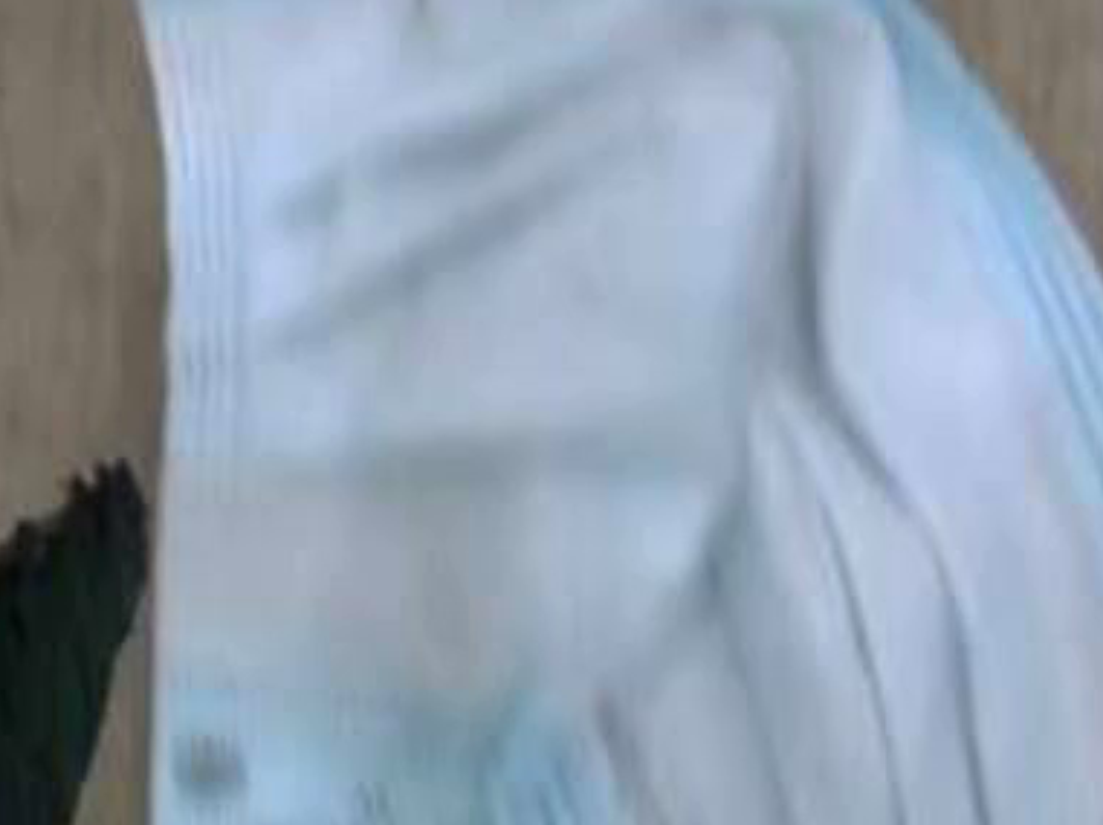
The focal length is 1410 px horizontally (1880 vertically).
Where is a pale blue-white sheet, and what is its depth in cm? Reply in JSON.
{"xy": [612, 418], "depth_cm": 14.2}
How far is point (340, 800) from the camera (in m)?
0.138
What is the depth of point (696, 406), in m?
0.143
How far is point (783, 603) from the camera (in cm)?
14.3
